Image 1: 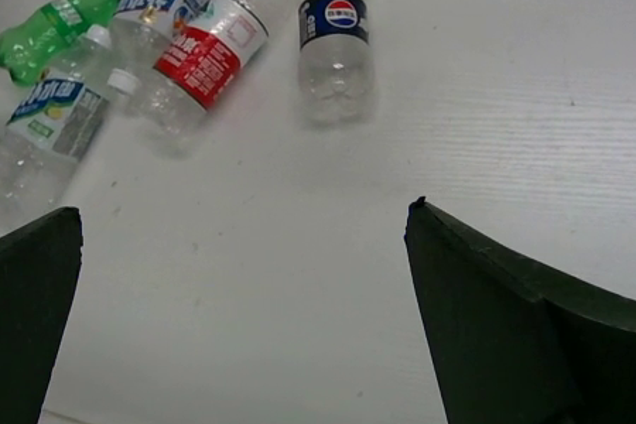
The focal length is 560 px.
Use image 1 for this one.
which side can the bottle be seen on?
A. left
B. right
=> A. left
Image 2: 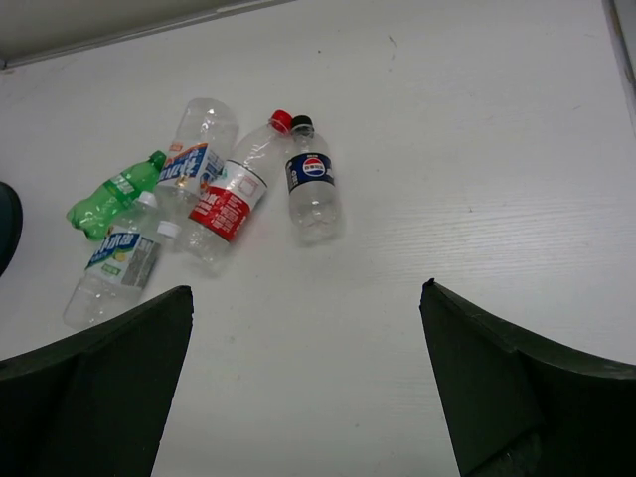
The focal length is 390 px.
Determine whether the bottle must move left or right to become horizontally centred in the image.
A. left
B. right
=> B. right
